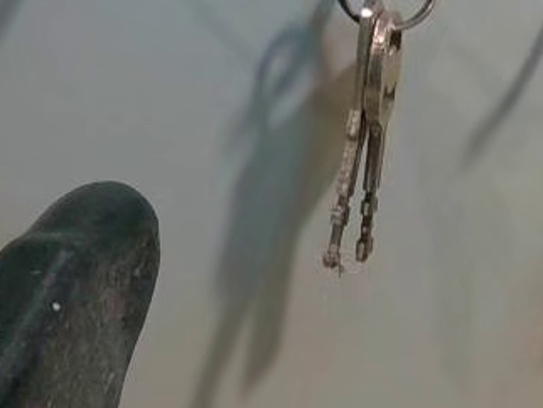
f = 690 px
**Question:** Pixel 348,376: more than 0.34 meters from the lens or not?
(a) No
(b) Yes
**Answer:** a

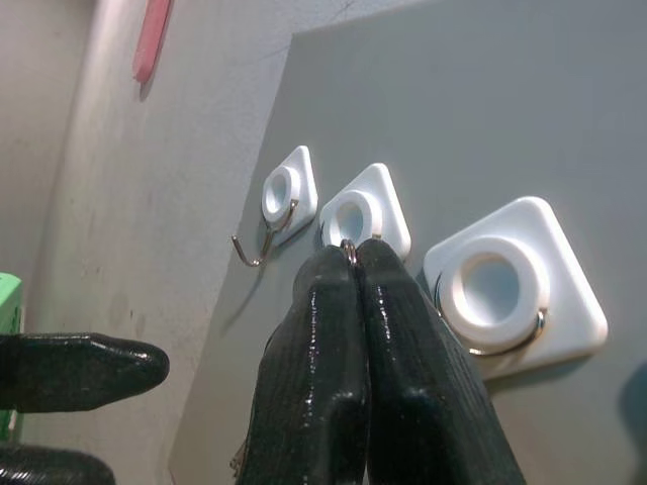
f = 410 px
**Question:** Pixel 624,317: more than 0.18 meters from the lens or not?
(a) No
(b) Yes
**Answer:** a

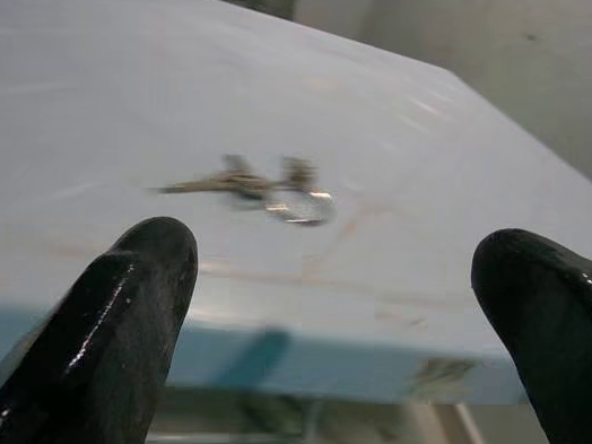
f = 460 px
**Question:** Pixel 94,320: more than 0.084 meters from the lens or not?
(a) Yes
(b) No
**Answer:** b

